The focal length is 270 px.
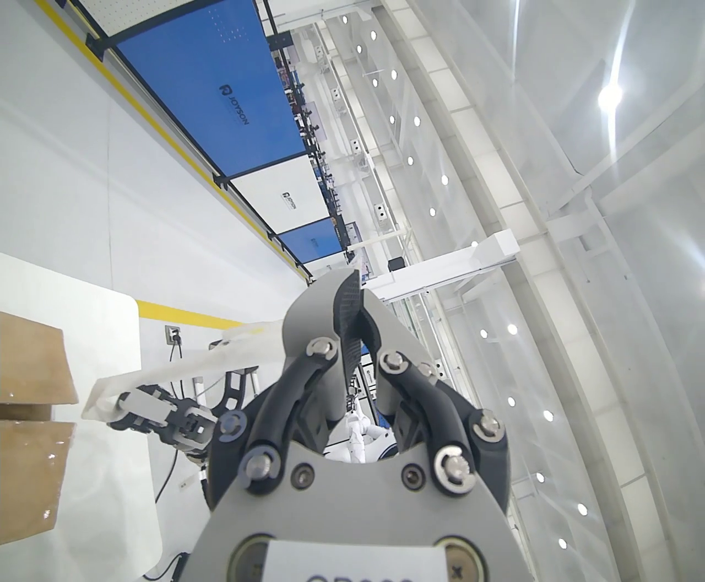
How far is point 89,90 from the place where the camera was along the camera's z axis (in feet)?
4.46

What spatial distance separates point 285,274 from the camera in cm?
457.9

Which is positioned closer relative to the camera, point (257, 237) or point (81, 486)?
point (81, 486)

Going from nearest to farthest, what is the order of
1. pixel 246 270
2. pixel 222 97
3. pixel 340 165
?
pixel 222 97 < pixel 246 270 < pixel 340 165

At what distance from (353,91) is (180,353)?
8.68 m

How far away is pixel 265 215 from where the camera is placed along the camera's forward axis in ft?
12.01

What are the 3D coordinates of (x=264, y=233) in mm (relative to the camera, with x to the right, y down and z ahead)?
(-1473, -894, 4031)

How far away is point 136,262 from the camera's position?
1433 millimetres

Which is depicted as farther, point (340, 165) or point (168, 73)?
point (340, 165)

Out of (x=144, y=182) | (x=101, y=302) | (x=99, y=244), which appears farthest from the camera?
(x=144, y=182)

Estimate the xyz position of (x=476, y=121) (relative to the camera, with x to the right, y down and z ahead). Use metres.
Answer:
(2.675, -3.919, 5.919)

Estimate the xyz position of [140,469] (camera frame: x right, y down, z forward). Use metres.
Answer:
(-0.476, 0.386, 0.533)

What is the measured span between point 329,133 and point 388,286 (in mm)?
4909

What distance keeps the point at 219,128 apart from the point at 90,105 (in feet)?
3.47

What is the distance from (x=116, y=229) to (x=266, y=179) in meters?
1.96

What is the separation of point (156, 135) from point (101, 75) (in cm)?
48.6

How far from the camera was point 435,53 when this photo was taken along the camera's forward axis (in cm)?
619.9

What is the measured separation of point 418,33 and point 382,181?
12.055ft

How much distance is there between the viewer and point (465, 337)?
7.26 m

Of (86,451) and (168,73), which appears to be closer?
(86,451)

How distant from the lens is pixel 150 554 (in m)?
0.48

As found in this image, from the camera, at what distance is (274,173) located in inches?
117.89

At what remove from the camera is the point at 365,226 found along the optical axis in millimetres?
7281
